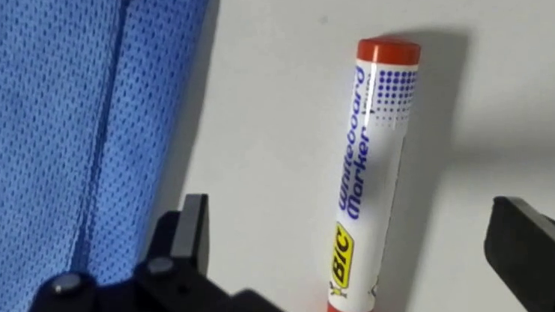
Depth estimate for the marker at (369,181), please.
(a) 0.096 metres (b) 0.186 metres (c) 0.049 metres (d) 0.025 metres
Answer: b
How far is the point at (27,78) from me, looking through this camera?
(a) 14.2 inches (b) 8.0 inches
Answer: b
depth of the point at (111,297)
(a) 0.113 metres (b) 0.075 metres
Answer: a
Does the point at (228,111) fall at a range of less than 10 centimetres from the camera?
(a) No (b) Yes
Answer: a
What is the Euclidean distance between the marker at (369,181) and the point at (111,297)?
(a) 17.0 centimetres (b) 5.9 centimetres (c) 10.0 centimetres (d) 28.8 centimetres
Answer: c
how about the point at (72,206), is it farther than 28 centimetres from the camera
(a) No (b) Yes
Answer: a
